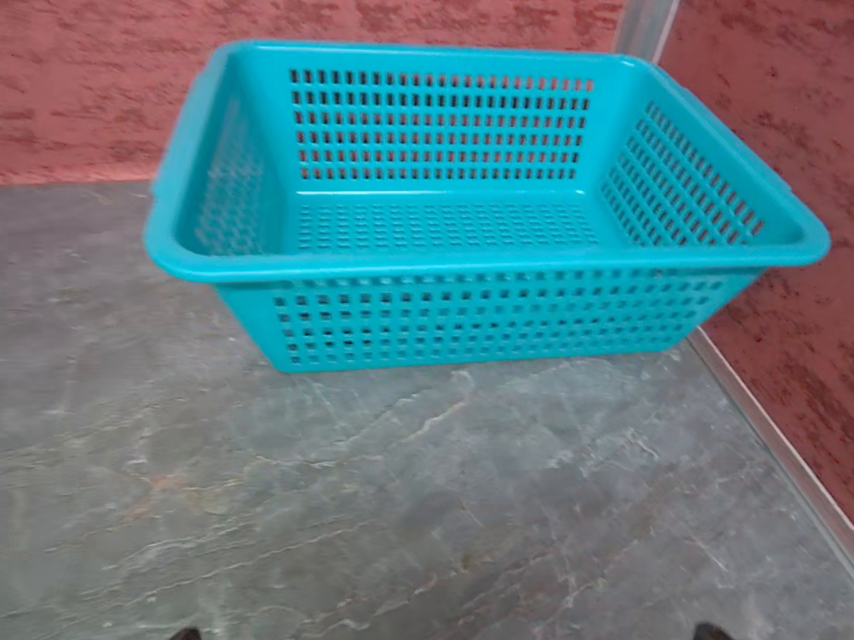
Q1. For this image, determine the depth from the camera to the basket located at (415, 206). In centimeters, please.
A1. Approximately 43.0 cm

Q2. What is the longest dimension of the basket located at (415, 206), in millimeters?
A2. Approximately 348 mm

